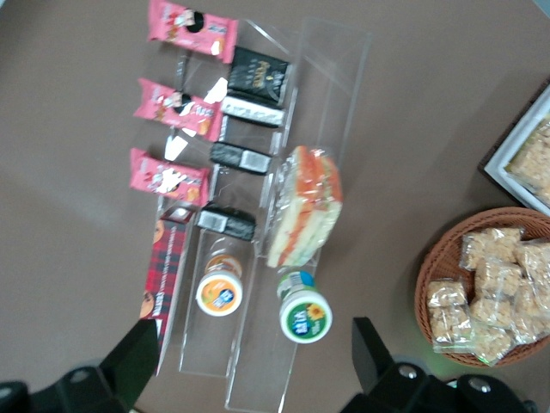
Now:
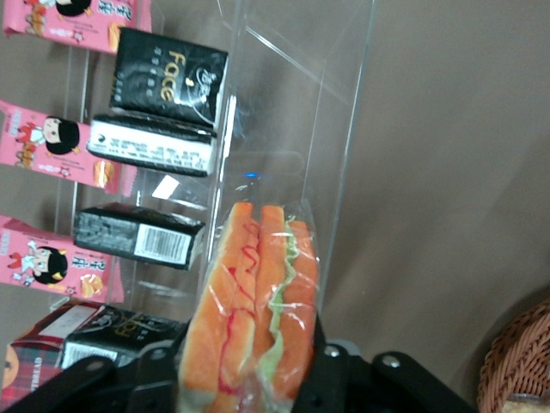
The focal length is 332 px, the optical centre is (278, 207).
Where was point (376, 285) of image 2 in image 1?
[359, 208]
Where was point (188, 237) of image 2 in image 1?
[268, 158]
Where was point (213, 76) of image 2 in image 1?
[281, 75]
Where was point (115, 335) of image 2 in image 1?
[223, 211]
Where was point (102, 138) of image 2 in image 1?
[228, 106]
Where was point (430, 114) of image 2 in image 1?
[398, 101]
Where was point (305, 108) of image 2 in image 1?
[321, 93]
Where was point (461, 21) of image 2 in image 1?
[420, 43]
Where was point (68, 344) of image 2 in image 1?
[202, 211]
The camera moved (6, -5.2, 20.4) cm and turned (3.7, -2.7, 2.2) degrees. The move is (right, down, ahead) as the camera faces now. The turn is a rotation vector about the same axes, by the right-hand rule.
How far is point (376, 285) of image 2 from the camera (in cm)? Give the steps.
In image 1: (359, 208)
Lens distortion: small
Corrected for the turn = (359, 208) rotated by (-3.7, 2.7, -2.2) degrees = (376, 226)
Shift in y = 226 - 285 = -59 px
Pixels from centre = 226 - 207 = 19 px
Depth = (focal length * move down - pixels from centre * move ahead) / shift = (332 * (-5.2) - 19 * 20.4) / (-59) = (-1726.4 - 387.6) / (-59) = -2114 / (-59) = 35.8 cm
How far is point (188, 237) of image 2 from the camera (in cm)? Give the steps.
In image 1: (268, 158)
Lens distortion: small
Corrected for the turn = (268, 158) rotated by (-3.7, 2.7, -2.2) degrees = (282, 180)
Shift in x = 282 - 188 = 94 px
Pixels from centre = 282 - 278 = 4 px
Depth = (focal length * move right - pixels from centre * move ahead) / shift = (332 * 6 - 4 * 20.4) / 94 = (1992 - 81.6) / 94 = 1910.4 / 94 = 20.3 cm
